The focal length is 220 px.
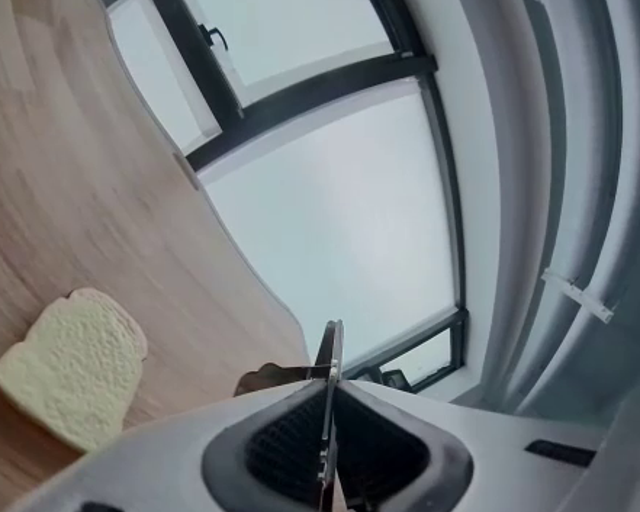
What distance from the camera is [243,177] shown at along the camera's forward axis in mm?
914

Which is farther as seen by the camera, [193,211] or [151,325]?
[193,211]

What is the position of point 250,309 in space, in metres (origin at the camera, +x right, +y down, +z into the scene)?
(-0.175, 0.133, 0.525)

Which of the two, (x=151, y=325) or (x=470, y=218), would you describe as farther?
(x=470, y=218)

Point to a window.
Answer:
(343, 209)

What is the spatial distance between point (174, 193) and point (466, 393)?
9.400ft

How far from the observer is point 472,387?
177.7cm

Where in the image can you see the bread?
(73, 367)

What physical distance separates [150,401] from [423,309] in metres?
1.686

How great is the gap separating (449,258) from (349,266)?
28.95 inches

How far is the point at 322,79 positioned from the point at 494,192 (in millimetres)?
881

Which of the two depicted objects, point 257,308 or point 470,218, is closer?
point 257,308

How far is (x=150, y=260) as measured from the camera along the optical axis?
0.903 ft

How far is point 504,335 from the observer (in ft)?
4.642

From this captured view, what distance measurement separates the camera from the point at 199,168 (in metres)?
0.772

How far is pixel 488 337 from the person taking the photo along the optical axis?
4.387ft

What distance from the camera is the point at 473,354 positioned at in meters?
1.669

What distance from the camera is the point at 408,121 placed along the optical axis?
93.5 centimetres

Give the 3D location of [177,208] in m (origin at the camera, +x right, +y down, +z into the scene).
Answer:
(-0.301, -0.105, 0.419)
